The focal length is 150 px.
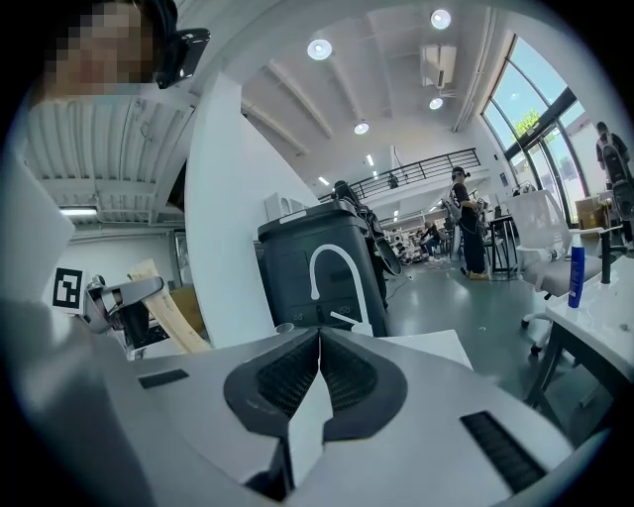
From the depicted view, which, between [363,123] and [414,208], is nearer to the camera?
[363,123]

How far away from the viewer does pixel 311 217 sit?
2.089ft

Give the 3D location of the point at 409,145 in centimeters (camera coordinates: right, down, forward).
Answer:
(312.9, -382.2, 405.0)

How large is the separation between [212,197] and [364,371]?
758 millimetres

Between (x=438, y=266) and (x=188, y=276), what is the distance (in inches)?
189.13

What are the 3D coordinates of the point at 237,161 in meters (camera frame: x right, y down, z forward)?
(-0.455, -0.513, 0.687)

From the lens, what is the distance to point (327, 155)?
206.69 inches

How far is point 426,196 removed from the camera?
4243 mm

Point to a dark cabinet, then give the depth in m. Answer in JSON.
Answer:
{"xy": [282, 278], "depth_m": 0.724}

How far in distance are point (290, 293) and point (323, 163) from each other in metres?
6.233

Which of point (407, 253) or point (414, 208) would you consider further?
point (414, 208)

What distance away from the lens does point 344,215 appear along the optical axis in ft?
2.192

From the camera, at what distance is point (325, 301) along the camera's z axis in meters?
0.669

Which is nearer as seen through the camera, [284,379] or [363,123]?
[284,379]

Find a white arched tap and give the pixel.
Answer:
(361, 287)

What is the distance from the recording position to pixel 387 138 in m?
4.197

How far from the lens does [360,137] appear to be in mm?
4475

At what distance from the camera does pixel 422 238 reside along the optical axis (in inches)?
157.07

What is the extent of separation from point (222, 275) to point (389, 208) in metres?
5.613
